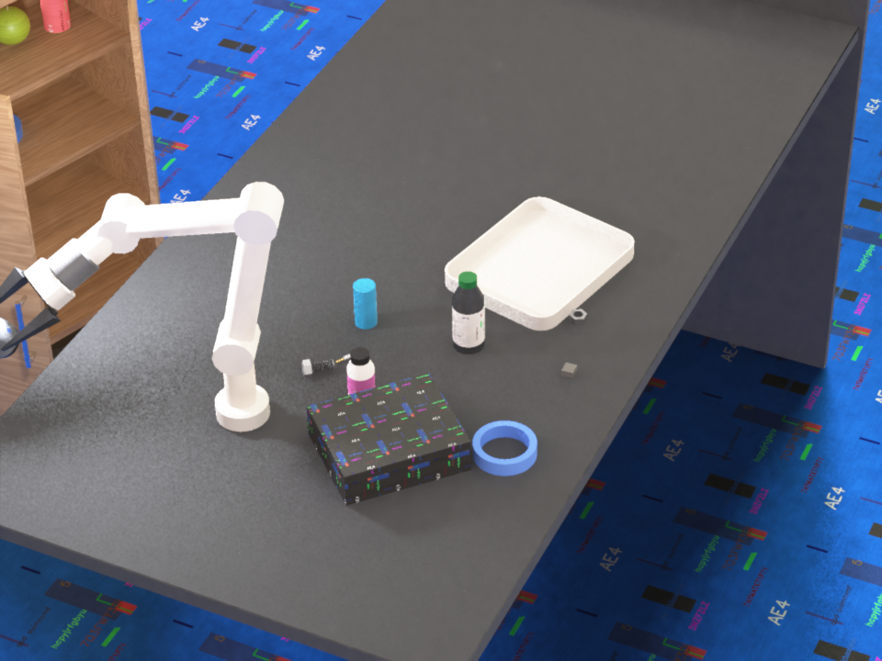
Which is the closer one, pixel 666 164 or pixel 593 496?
pixel 666 164

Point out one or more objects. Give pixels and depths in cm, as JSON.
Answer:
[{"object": "bottle", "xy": [360, 371], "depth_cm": 353.5}]

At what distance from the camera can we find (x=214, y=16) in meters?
6.111

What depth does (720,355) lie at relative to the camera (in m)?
4.995

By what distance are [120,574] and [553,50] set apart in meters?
1.525

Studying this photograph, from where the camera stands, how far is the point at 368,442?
342.5cm

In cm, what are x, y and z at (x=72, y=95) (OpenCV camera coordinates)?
(-76.1, -48.6, 470.4)

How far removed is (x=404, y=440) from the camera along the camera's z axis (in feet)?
11.248

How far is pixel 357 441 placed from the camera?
134.99 inches

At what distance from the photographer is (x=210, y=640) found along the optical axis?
4.373 metres

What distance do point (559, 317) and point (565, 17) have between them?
939 millimetres

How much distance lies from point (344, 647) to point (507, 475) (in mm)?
415

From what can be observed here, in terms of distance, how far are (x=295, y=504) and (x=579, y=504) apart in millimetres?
1332

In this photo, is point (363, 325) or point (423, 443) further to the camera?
point (363, 325)

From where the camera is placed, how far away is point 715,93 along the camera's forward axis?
13.907 ft

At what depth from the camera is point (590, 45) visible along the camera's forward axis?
437.2 centimetres

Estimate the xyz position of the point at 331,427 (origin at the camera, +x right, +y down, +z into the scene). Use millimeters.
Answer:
(-166, 147, 3453)

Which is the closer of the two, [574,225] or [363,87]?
[574,225]
